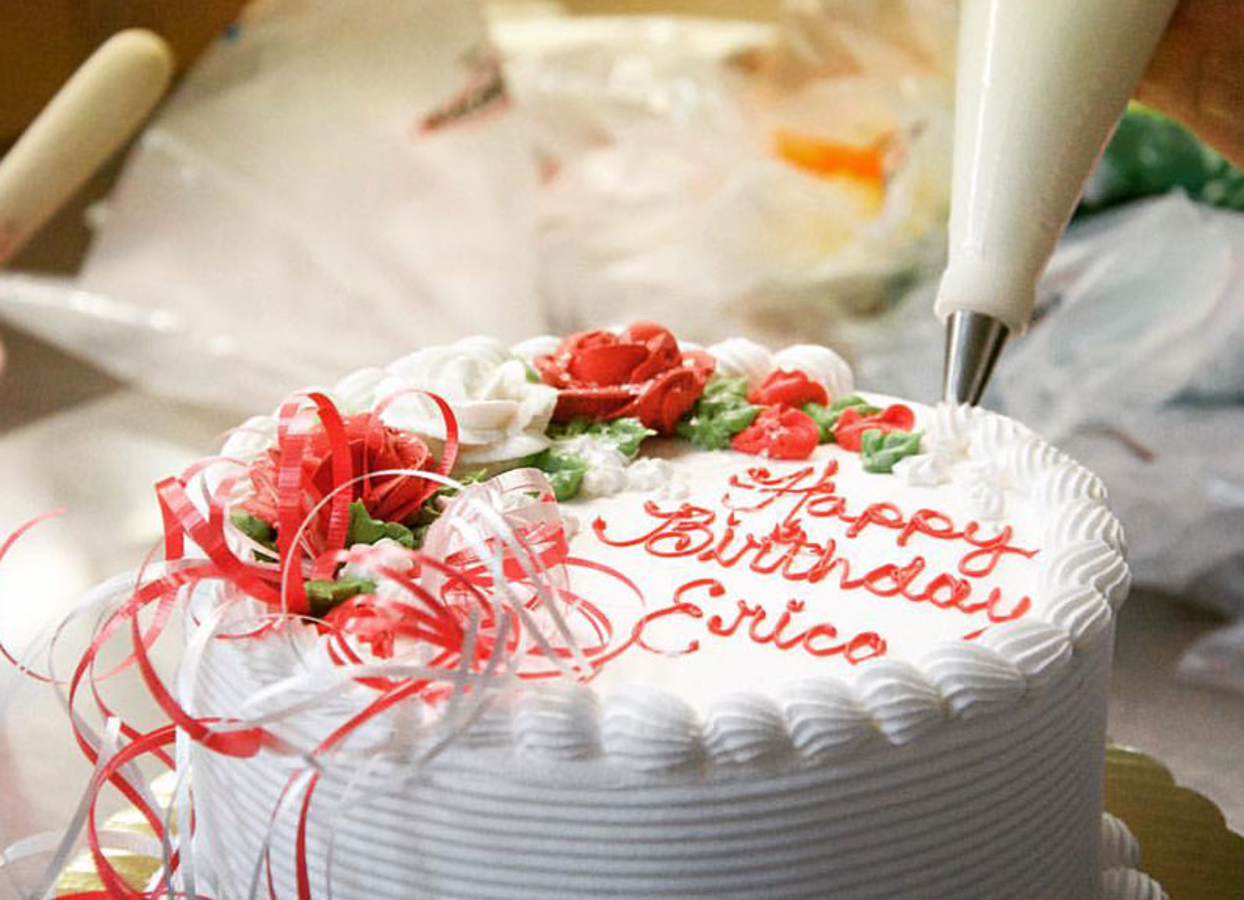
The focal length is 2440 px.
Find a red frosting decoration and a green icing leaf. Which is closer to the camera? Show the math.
Red frosting decoration: pixel (363, 462), depth ≈ 58.3 cm
Green icing leaf: pixel (606, 432), depth ≈ 64.3 cm
Comparison: 58.3 < 64.3
Closer to the camera: red frosting decoration
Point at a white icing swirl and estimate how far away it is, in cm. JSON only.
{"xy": [471, 399], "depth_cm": 62.5}
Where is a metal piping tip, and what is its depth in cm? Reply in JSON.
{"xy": [970, 356], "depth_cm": 61.9}
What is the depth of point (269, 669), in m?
0.538
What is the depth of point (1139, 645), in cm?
85.6
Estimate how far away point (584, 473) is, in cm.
62.3
